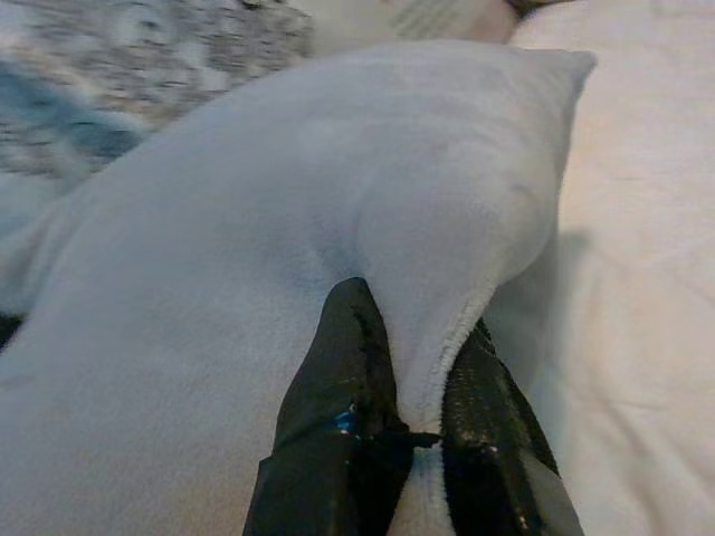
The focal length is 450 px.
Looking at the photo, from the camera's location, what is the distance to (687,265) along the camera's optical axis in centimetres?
37.0

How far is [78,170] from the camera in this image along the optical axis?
0.343 metres

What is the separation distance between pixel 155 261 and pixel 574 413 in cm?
30.2

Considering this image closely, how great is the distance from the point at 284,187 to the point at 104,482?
7.9 cm

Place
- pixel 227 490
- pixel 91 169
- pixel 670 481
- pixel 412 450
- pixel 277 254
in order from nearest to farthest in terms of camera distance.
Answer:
1. pixel 412 450
2. pixel 227 490
3. pixel 277 254
4. pixel 670 481
5. pixel 91 169

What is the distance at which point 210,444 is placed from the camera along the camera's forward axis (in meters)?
0.090

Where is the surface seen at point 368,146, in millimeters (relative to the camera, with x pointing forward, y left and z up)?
(124, -4, 32)

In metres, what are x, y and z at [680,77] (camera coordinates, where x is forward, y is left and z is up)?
(0.626, -0.450, 0.258)

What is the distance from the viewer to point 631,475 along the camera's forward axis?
285mm

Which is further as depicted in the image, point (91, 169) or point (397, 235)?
point (91, 169)

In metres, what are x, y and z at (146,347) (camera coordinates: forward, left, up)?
(0.112, 0.051, -0.020)

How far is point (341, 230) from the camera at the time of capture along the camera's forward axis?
4.15 inches

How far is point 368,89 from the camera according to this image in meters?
0.156

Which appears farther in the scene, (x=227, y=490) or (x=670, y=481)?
(x=670, y=481)

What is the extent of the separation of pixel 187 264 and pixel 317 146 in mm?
49

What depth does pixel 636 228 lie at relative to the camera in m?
0.426

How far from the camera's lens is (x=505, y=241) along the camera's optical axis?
81 millimetres

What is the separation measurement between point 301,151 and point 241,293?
0.046 metres

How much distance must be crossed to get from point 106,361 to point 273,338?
0.045m

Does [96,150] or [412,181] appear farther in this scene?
[96,150]

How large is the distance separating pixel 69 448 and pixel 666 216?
0.487 m

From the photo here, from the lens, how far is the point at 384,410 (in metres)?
0.063

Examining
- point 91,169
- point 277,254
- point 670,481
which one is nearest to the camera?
point 277,254
